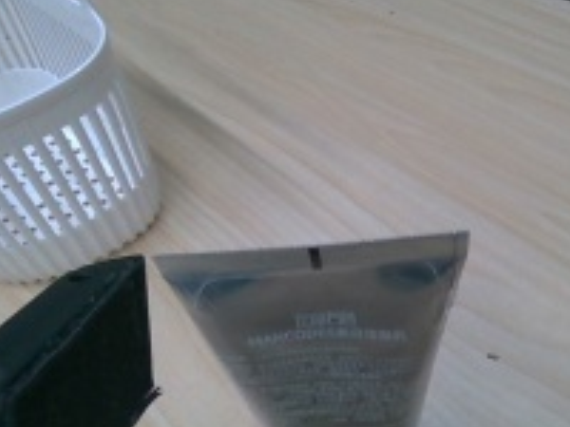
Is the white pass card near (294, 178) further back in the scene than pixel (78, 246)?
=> Not in frame.
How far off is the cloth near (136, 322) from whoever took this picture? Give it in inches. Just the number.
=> Not in this picture.
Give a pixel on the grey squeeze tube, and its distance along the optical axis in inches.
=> (337, 368), 5.4 inches
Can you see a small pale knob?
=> No.
